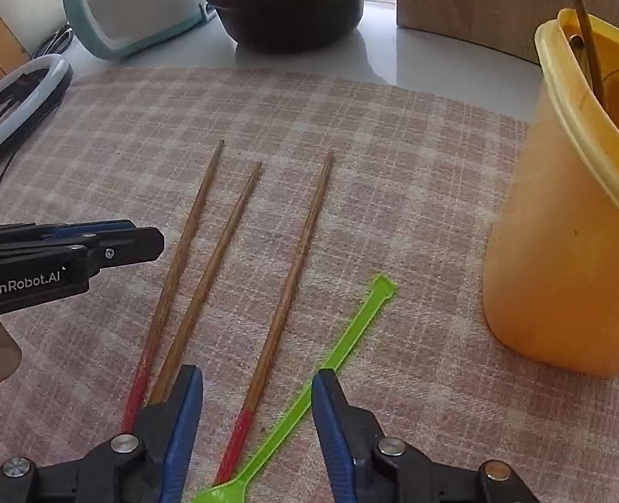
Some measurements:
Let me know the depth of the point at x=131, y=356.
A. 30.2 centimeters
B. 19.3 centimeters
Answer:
B
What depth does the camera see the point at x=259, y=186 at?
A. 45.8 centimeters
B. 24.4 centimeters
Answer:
B
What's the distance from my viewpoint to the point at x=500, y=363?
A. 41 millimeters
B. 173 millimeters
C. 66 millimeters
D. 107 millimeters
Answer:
B
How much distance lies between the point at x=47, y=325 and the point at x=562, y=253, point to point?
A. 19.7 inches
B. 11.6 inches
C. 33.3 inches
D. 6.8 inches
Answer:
B
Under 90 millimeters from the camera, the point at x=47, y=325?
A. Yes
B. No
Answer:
B
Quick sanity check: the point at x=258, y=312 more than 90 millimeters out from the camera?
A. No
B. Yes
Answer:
B
